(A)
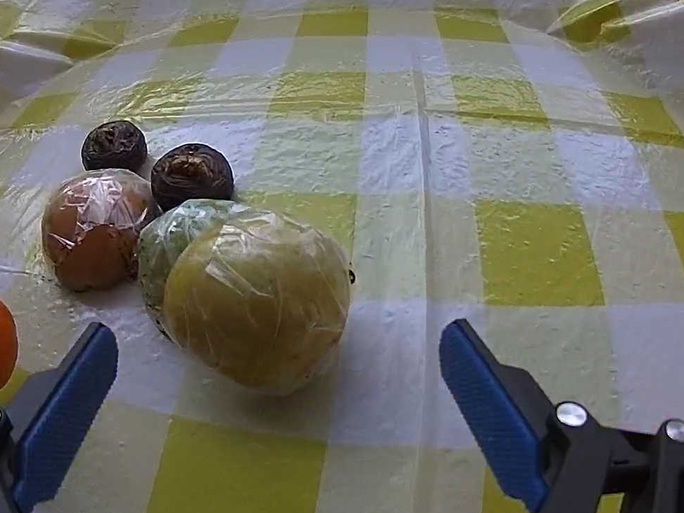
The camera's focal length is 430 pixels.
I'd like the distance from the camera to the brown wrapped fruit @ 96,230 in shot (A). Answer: 6.8 inches.
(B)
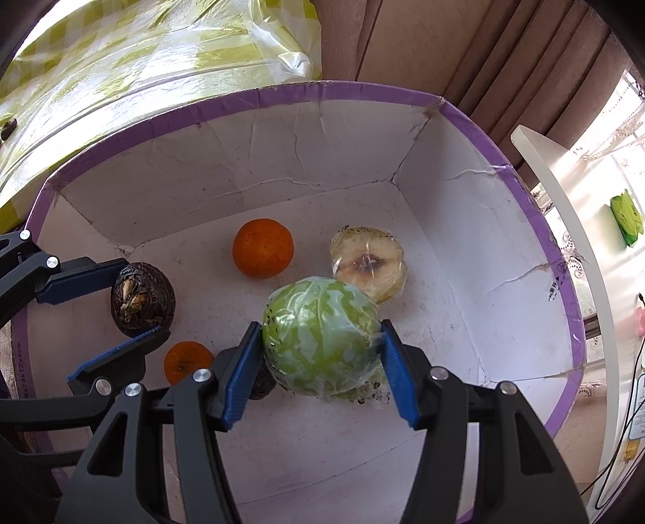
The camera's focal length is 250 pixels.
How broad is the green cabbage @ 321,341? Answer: 2.0 inches.
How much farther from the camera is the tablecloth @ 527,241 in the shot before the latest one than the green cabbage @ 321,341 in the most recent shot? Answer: 2.9 inches.
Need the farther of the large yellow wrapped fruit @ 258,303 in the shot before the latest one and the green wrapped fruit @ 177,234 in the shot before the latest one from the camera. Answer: The green wrapped fruit.
